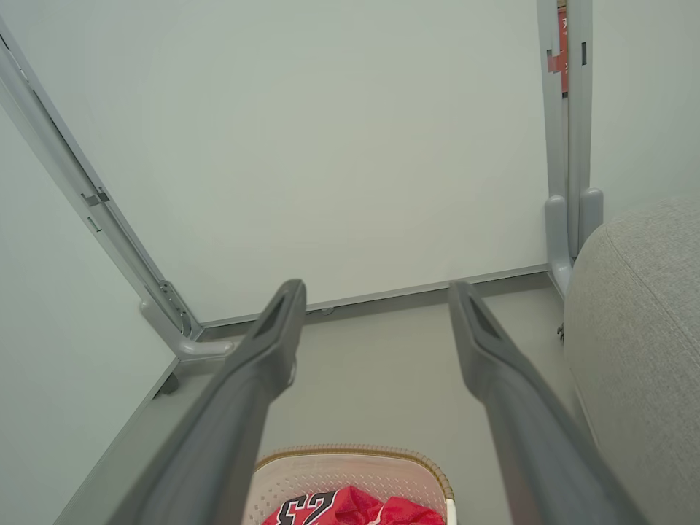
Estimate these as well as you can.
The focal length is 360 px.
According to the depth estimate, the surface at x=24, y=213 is 25 inches from the camera.
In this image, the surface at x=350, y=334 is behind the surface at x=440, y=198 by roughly 7 inches.
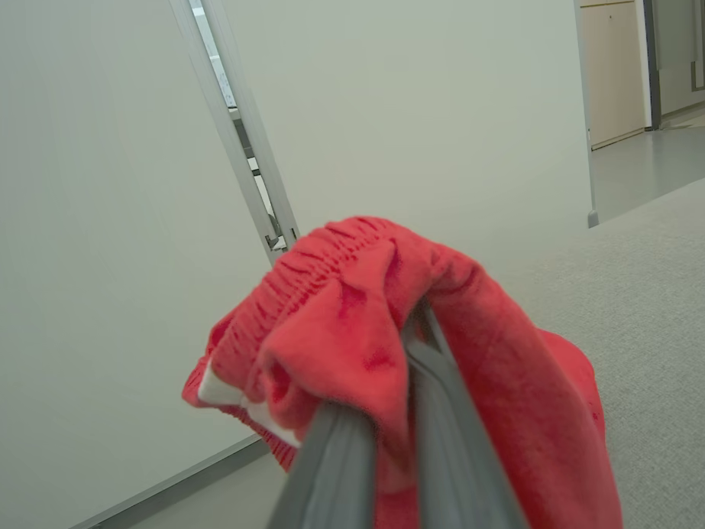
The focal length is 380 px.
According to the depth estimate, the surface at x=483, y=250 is 40 inches from the camera.
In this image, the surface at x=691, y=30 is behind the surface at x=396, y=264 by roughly 121 inches.
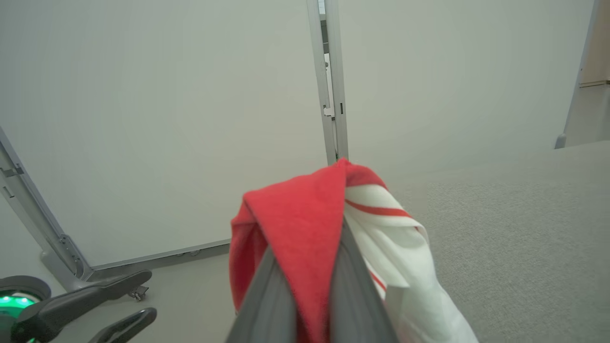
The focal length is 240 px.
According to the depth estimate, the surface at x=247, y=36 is 25 inches from the camera.
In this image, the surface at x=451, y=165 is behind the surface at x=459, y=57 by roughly 6 inches.
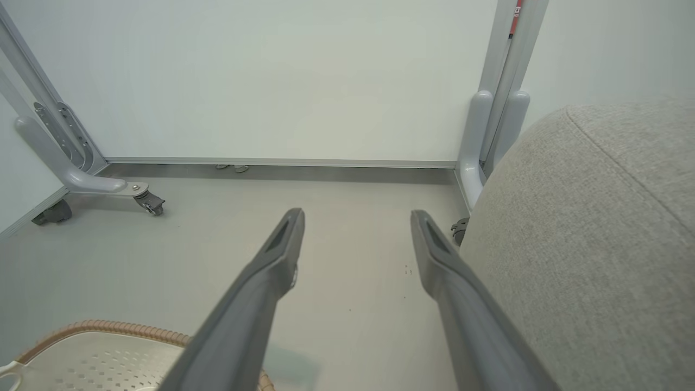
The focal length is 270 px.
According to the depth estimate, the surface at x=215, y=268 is 20 inches from the camera.
